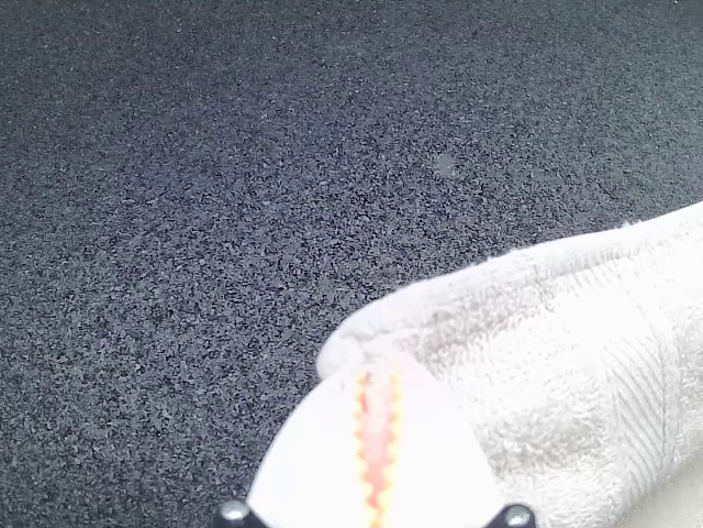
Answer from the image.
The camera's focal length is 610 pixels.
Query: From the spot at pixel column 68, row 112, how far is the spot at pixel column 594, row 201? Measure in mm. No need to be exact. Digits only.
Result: 273
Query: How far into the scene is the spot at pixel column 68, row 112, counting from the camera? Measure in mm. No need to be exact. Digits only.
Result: 262
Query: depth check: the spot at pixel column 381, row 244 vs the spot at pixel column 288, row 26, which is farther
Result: spot at pixel column 288, row 26
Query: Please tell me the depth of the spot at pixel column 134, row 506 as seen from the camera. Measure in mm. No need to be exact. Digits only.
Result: 182
